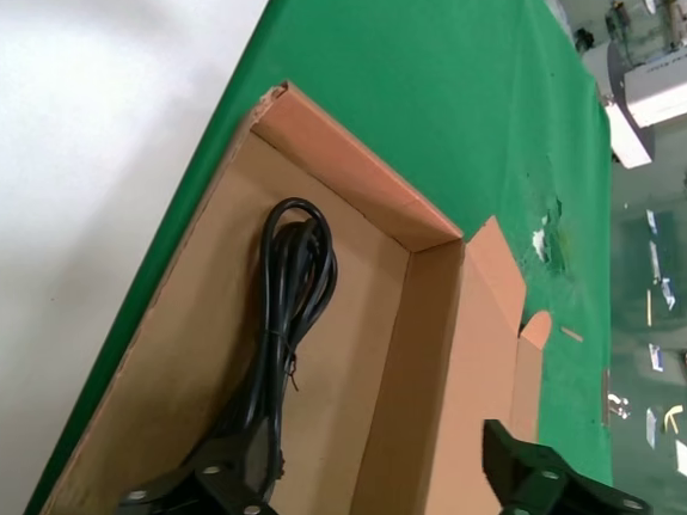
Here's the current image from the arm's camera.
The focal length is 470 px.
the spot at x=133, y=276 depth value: 236 mm
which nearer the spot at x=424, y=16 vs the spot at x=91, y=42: the spot at x=91, y=42
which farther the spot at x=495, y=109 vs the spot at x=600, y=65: the spot at x=600, y=65
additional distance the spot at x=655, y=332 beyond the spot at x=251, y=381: 2895 mm
